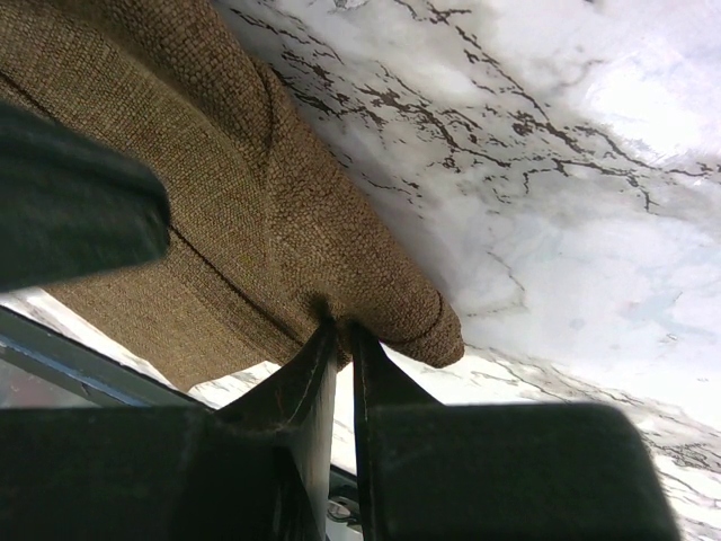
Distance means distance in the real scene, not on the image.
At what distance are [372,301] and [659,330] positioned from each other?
0.074m

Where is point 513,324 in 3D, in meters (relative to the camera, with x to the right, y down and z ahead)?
(0.044, 0.015, 0.129)

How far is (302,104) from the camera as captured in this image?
0.314 feet

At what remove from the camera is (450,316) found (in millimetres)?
118

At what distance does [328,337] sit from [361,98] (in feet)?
0.221

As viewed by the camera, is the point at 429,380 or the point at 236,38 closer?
the point at 236,38

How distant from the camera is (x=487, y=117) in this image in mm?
85

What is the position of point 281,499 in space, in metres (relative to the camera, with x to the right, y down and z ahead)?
(-0.012, 0.033, 0.065)

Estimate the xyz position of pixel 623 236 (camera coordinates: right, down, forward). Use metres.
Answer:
(0.056, -0.008, 0.095)

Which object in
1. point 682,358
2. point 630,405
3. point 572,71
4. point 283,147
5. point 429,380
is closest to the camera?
point 572,71

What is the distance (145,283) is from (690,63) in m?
0.170

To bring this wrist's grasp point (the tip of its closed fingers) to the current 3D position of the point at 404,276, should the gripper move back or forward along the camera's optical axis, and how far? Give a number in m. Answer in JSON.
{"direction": "back", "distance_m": 0.038}

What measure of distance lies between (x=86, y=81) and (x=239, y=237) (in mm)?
52

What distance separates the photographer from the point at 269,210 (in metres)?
0.107

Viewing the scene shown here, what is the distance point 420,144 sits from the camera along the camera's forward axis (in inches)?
3.70

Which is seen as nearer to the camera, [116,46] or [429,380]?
[116,46]

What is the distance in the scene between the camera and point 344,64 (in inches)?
3.38

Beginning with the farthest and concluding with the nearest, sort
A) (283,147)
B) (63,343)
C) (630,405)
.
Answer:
(63,343)
(630,405)
(283,147)

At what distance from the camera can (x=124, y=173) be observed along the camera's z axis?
0.061m

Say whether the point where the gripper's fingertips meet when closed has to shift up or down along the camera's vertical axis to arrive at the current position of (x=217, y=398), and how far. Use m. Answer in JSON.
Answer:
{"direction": "down", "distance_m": 0.058}

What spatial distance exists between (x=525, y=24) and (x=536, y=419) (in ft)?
0.213

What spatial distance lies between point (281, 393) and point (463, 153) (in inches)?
2.41

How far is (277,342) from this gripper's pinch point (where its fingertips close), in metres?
0.028

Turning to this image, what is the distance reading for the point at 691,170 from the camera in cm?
8.0

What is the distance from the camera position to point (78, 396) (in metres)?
0.383

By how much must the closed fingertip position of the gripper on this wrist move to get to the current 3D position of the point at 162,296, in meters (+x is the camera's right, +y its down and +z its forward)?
(-0.071, -0.010, 0.020)

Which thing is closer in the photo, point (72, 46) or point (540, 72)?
point (540, 72)
